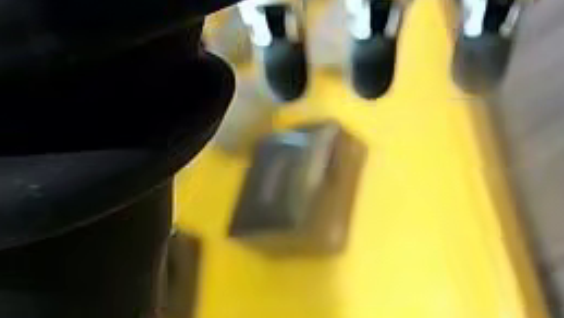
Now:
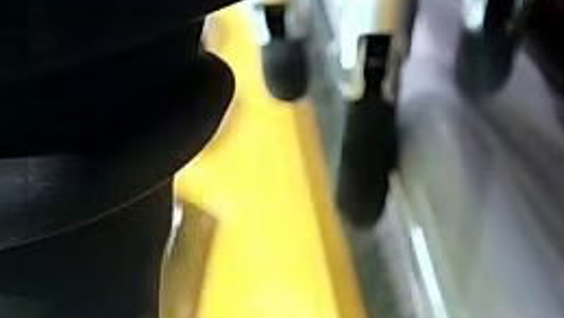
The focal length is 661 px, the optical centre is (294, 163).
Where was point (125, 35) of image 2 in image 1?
on the gripper
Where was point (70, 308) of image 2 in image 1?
on the gripper
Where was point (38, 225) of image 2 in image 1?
on the gripper
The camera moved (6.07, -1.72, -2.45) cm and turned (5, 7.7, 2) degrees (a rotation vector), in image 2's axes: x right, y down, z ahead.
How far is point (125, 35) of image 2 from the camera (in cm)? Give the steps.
Same point in image 1: it moves with the camera, so can't triangulate
Estimated depth ~ 5.5 cm
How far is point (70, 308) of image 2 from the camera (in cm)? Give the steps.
Same point in image 1: it moves with the camera, so can't triangulate
Estimated depth ~ 6.4 cm
